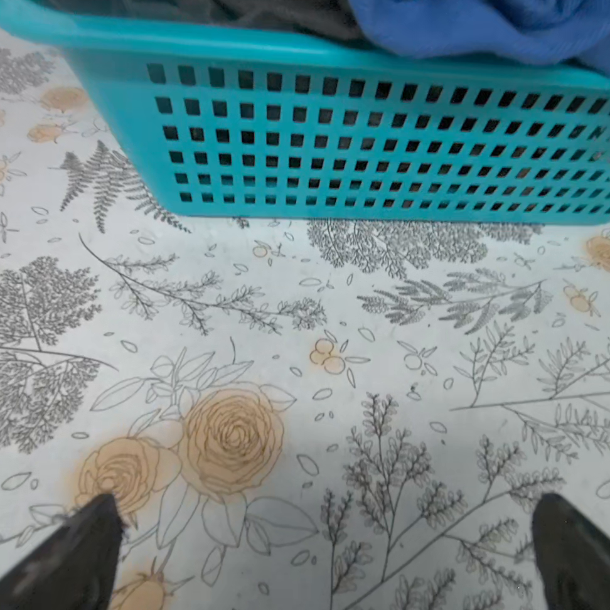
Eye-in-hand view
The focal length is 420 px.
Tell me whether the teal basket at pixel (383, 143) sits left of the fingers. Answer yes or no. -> No
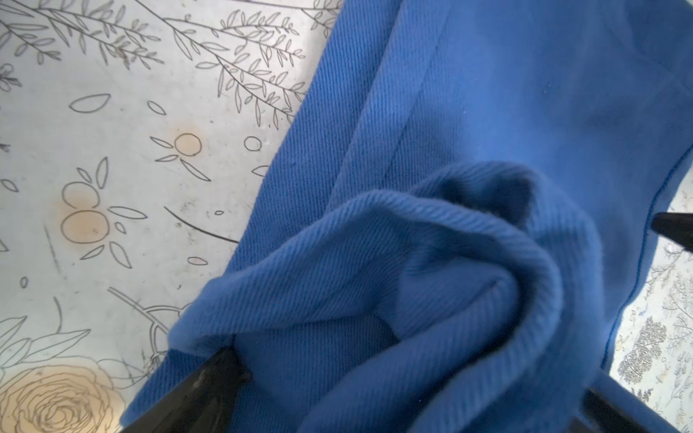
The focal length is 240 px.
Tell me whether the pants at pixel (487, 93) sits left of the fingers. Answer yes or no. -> No
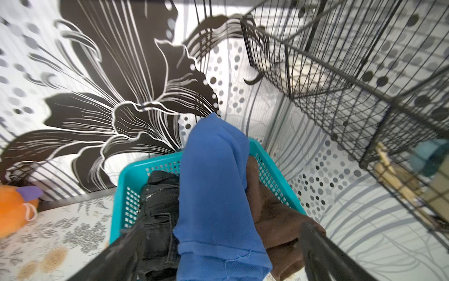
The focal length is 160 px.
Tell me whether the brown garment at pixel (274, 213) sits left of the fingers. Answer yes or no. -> No
